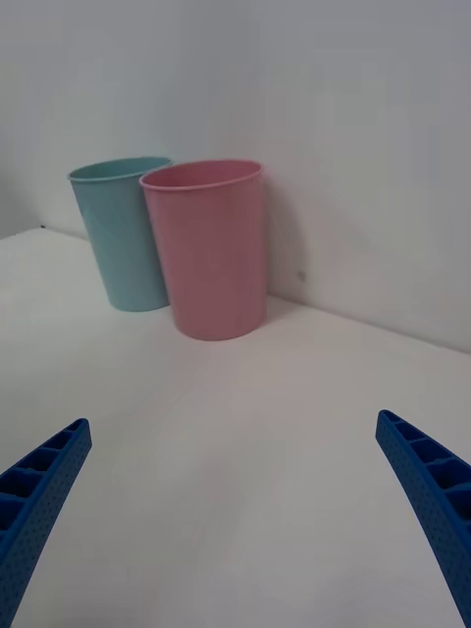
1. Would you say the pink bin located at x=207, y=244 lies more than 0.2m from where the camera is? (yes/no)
yes
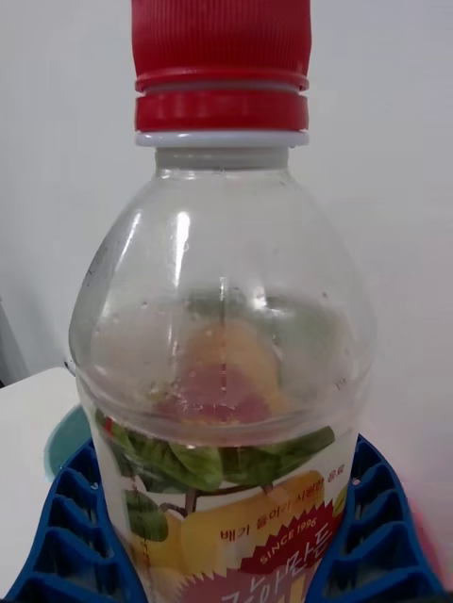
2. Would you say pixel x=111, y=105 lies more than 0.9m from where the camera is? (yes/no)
no
